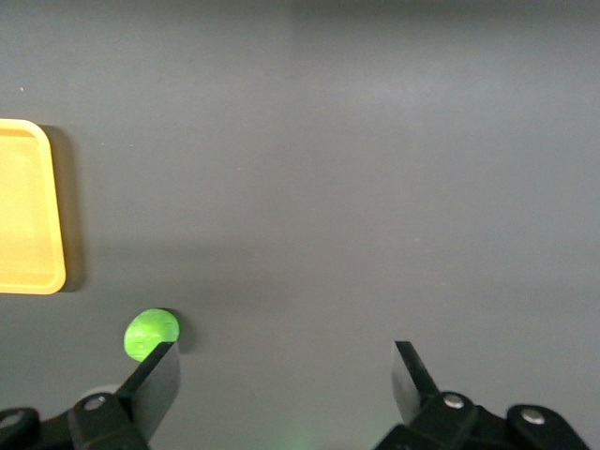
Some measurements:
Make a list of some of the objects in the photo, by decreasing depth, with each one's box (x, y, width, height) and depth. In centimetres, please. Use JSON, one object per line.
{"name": "yellow plastic tray", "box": [0, 119, 66, 175], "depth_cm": 57.7}
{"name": "green ball", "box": [124, 308, 56, 53], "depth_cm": 55.0}

